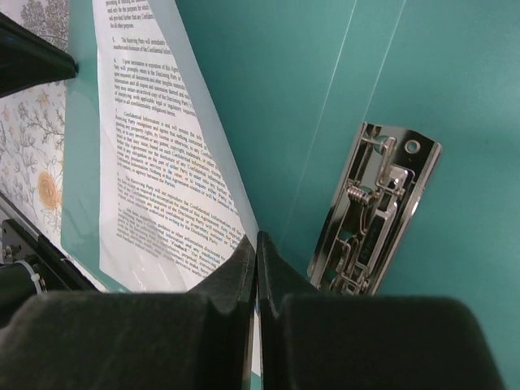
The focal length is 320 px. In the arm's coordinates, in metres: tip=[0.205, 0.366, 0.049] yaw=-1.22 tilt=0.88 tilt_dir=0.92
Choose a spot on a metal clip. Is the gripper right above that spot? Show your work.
Metal clip: at (392, 160)
Spot straight below the gripper: (288, 226)
Offset right in the picture ≈ 0.052 m
Offset up in the picture ≈ 0.037 m
Picture right, in the arm's axes = (cos(yaw), sin(yaw)) = (cos(-1.22), sin(-1.22)) = (0.344, -0.939)
Picture up, in the arm's axes = (-sin(yaw), cos(yaw)) = (0.939, 0.344)
Move = offset right × picture right + offset up × picture up = 0.052 × (0.344, -0.939) + 0.037 × (0.939, 0.344) = (0.053, -0.036) m
New position = tip + move = (0.205, 0.366) + (0.053, -0.036) = (0.258, 0.330) m
Length of the move = √(0.053² + (-0.036)²) = 0.064 m
Lined up (within 0.02 m)? 0.064 ≥ 0.02, so no
